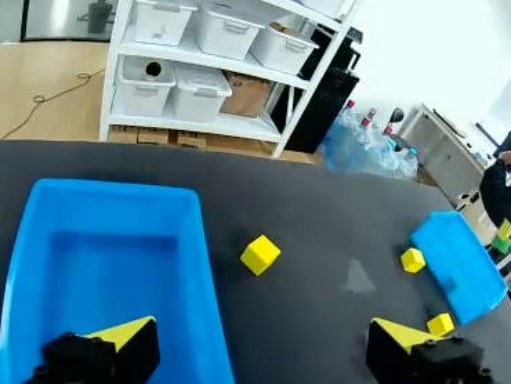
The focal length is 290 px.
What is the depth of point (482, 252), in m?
0.52
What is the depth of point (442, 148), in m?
2.66
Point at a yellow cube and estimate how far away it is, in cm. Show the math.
Pixel: (263, 252)
Edges: (247, 267), (273, 241)
Apparent size = sqrt((273 - 247)^2 + (267 - 241)^2) = 37 px
Actual size ≈ 4.2 cm
Distance from the camera = focal length * actual size / apparent size = 290 * 4.2 / 37 = 32.9 cm
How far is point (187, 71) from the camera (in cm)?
143.7
